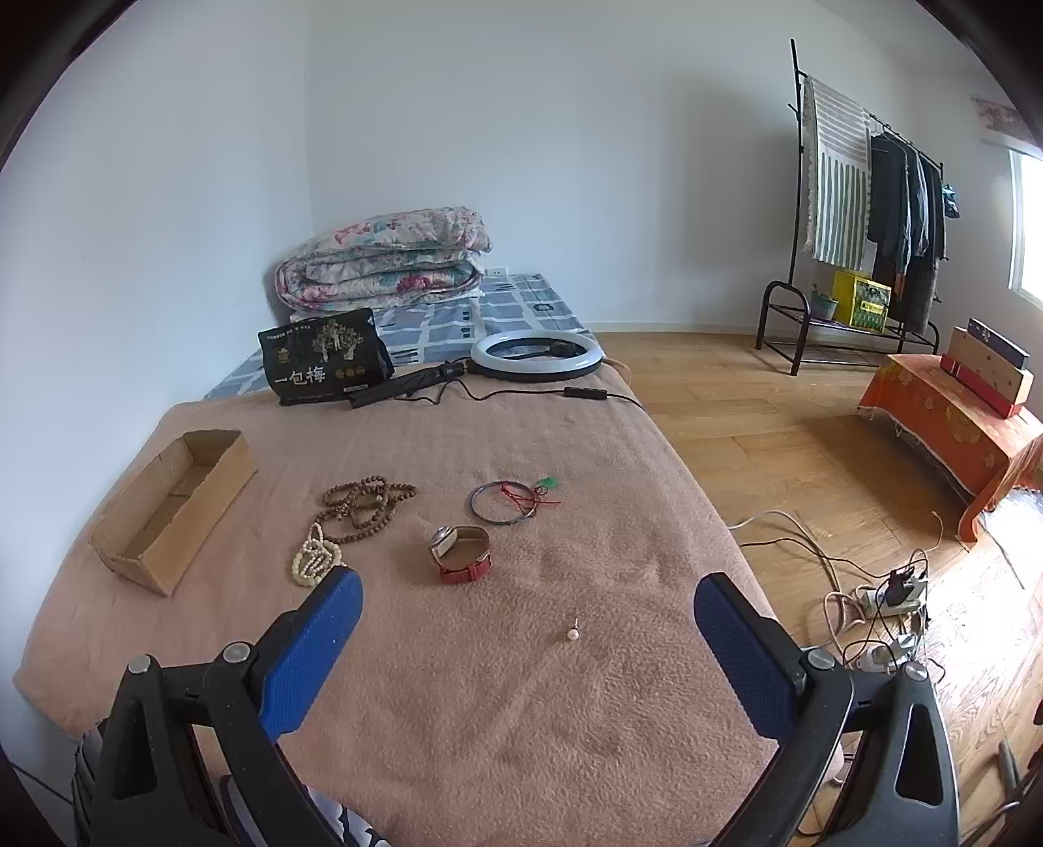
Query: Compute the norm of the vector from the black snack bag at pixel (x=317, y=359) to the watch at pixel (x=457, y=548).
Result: 46.4 cm
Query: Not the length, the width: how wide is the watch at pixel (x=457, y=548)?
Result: 5.7 cm
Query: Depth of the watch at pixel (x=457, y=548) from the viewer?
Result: 38.0 cm
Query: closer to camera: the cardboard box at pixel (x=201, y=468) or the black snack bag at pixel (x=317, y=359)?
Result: the cardboard box
